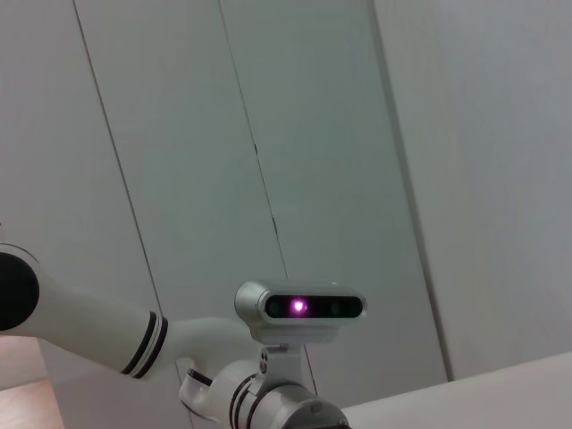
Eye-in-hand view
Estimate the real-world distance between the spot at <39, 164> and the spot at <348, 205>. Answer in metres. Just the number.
0.82

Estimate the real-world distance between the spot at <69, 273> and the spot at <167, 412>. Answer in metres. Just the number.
0.47

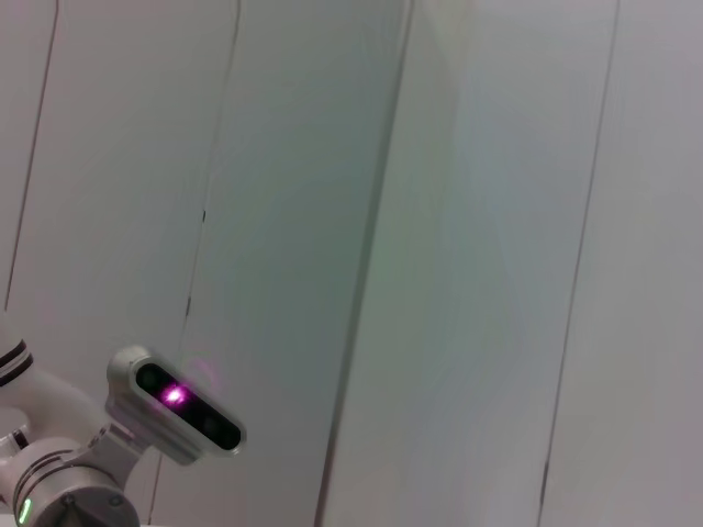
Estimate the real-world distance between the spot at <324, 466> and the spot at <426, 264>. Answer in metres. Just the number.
0.64

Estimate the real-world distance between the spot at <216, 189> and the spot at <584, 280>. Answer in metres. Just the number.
0.93

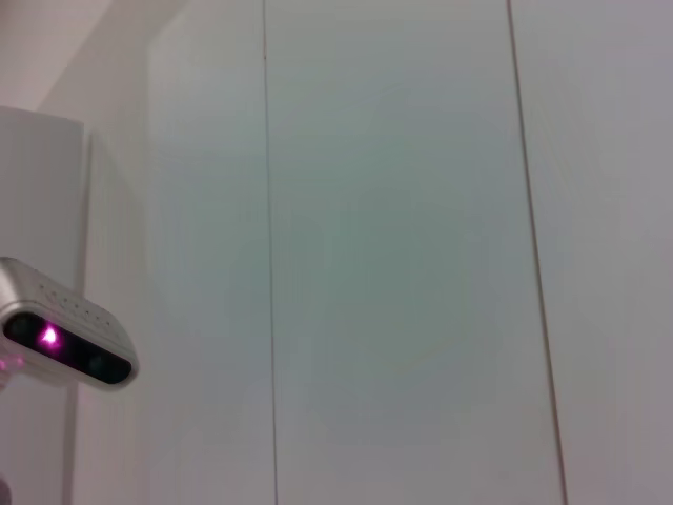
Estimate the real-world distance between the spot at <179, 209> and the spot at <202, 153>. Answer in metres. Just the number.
0.10

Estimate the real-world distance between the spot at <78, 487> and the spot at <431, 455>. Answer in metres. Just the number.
0.87

